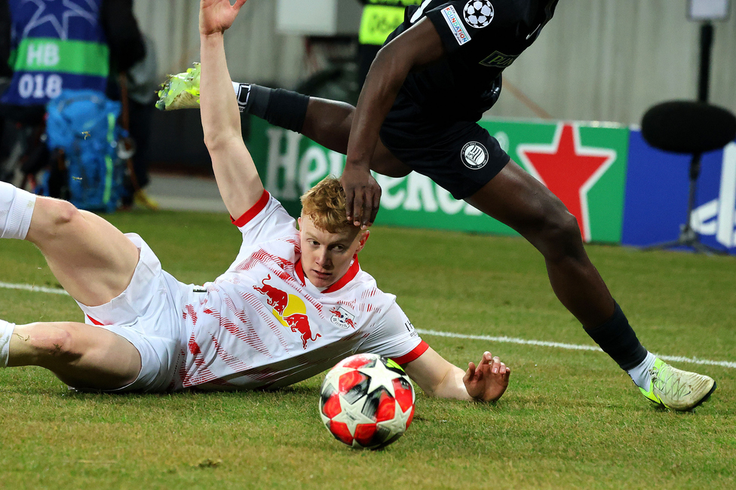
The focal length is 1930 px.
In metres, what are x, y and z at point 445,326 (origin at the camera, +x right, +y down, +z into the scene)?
(0.41, 0.43, 10.10)

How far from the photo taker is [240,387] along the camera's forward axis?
651cm

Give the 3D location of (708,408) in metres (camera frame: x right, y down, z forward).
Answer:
(1.21, 0.58, 6.83)

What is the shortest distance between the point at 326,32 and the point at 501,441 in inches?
975

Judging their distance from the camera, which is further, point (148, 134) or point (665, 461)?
point (148, 134)

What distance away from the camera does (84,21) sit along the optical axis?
19078 millimetres

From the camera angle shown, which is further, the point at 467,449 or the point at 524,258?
the point at 524,258

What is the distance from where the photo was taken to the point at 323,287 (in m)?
6.31

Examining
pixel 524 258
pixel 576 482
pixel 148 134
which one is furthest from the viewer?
pixel 148 134

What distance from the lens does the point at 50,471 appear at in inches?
172

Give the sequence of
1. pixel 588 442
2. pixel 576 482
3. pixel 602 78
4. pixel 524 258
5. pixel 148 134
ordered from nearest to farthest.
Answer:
pixel 576 482 → pixel 588 442 → pixel 524 258 → pixel 148 134 → pixel 602 78

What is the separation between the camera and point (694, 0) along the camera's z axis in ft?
67.3

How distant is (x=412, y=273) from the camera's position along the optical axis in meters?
14.0

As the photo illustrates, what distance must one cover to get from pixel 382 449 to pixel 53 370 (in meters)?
1.17

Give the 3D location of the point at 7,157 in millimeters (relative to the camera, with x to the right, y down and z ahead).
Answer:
(-4964, -1211, 26578)

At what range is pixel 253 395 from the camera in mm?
6441

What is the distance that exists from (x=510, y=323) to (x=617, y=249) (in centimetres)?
758

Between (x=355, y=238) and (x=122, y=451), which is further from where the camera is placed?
(x=355, y=238)

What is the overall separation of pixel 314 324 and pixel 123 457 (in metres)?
1.65

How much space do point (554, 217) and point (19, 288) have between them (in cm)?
508

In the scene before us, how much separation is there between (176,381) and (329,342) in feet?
1.73

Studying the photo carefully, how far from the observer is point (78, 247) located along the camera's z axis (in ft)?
19.0

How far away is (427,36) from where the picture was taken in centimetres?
595
